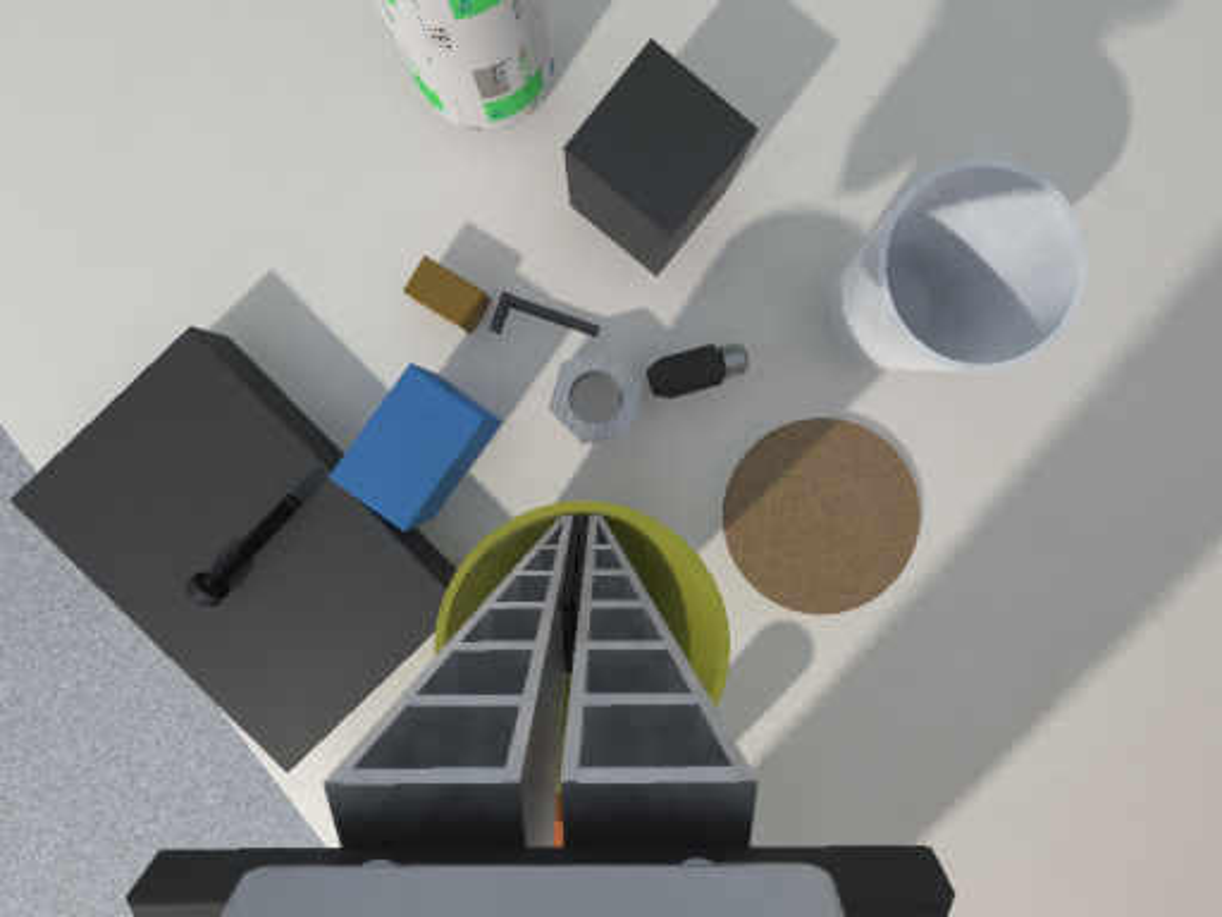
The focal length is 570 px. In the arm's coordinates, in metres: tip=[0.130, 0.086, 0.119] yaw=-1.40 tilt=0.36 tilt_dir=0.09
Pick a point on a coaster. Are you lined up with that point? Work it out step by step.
Coaster: at (822, 517)
Where the gripper would land: (587, 511)
Error right in the image ≈ 0.113 m
Error up in the image ≈ -0.009 m
Image right, in the arm's axes = (cos(yaw), sin(yaw)) = (cos(-1.40), sin(-1.40)) = (0.170, -0.985)
Image up, in the arm's axes = (-sin(yaw), cos(yaw)) = (0.985, 0.170)
Move = error right × image right + error up × image up = 0.113 × (0.170, -0.985) + (-0.009) × (0.985, 0.170) = (0.010, -0.113) m
Target = tip + move = (0.130, 0.086) + (0.010, -0.113) = (0.140, -0.027) m
Length of the move = √(0.010² + (-0.113)²) = 0.113 m
Lined up (within 0.02 m)? 0.113 ≥ 0.02, so no
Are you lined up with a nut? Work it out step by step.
Nut: at (595, 366)
Where the gripper would land: (587, 511)
Error right in the image ≈ 0.003 m
Error up in the image ≈ 0.061 m
Image right, in the arm's axes = (cos(yaw), sin(yaw)) = (cos(-1.40), sin(-1.40)) = (0.170, -0.985)
Image up, in the arm's axes = (-sin(yaw), cos(yaw)) = (0.985, 0.170)
Move = error right × image right + error up × image up = 0.003 × (0.170, -0.985) + 0.061 × (0.985, 0.170) = (0.061, 0.007) m
Target = tip + move = (0.130, 0.086) + (0.061, 0.007) = (0.191, 0.093) m
Length of the move = √(0.061² + 0.007²) = 0.061 m
Lined up (within 0.02 m)? 0.061 ≥ 0.02, so no
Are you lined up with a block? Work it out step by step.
Block: at (416, 447)
Where the gripper would land: (587, 511)
Error right in the image ≈ -0.071 m
Error up in the image ≈ 0.025 m
Image right, in the arm's axes = (cos(yaw), sin(yaw)) = (cos(-1.40), sin(-1.40)) = (0.170, -0.985)
Image up, in the arm's axes = (-sin(yaw), cos(yaw)) = (0.985, 0.170)
Move = error right × image right + error up × image up = -0.071 × (0.170, -0.985) + 0.025 × (0.985, 0.170) = (0.013, 0.074) m
Target = tip + move = (0.130, 0.086) + (0.013, 0.074) = (0.143, 0.160) m
Length of the move = √(0.013² + 0.074²) = 0.075 m
Lined up (within 0.02 m)? 0.075 ≥ 0.02, so no
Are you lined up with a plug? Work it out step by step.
Plug: at (698, 368)
Where the gripper would land: (587, 511)
Error right in the image ≈ 0.050 m
Error up in the image ≈ 0.060 m
Image right, in the arm's axes = (cos(yaw), sin(yaw)) = (cos(-1.40), sin(-1.40)) = (0.170, -0.985)
Image up, in the arm's axes = (-sin(yaw), cos(yaw)) = (0.985, 0.170)
Move = error right × image right + error up × image up = 0.050 × (0.170, -0.985) + 0.060 × (0.985, 0.170) = (0.068, -0.039) m
Target = tip + move = (0.130, 0.086) + (0.068, -0.039) = (0.198, 0.047) m
Length of the move = √(0.068² + (-0.039)²) = 0.078 m
Lined up (within 0.02 m)? 0.078 ≥ 0.02, so no
